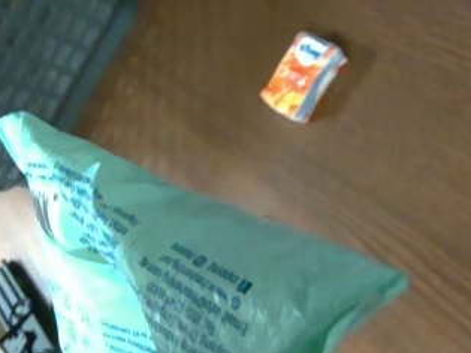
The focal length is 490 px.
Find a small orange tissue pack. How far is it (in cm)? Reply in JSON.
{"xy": [314, 59], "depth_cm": 44.8}
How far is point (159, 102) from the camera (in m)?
0.60
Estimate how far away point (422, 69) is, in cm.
41.8
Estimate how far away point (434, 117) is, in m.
0.41
